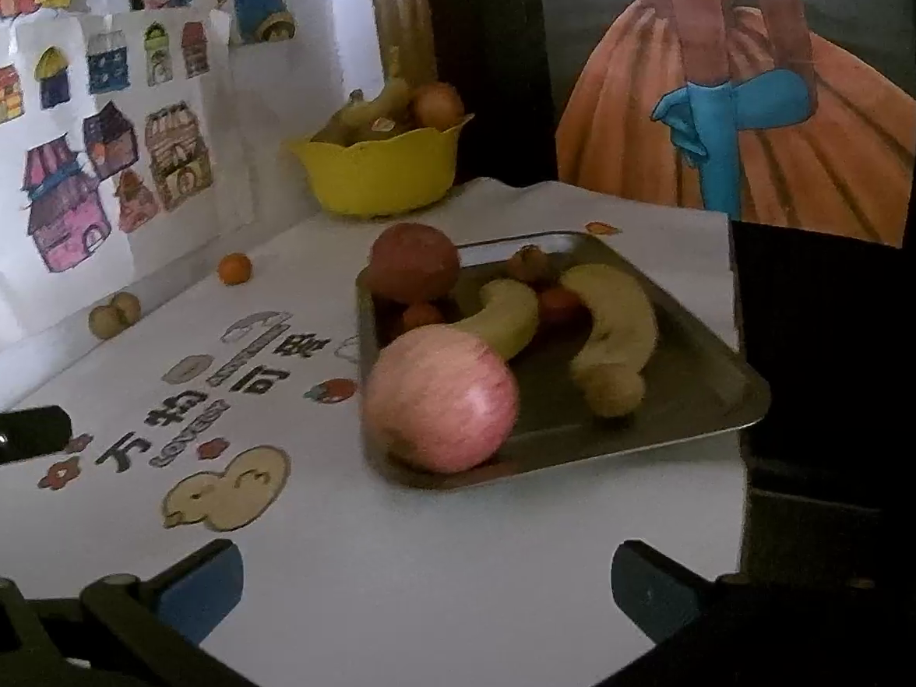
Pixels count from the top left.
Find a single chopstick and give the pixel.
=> not found
Locate a small brownish fruit with one point.
=> (614, 393)
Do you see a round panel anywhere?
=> no
Along the viewing direction, how far away is the metal tray seen at (726, 403) in inches? Number only.
=> 10.8
what is distance of the pink apple to the camera
Use inches. Number only.
=> 8.9
Camera distance of the darker red apple in inches? Number only.
=> 15.8
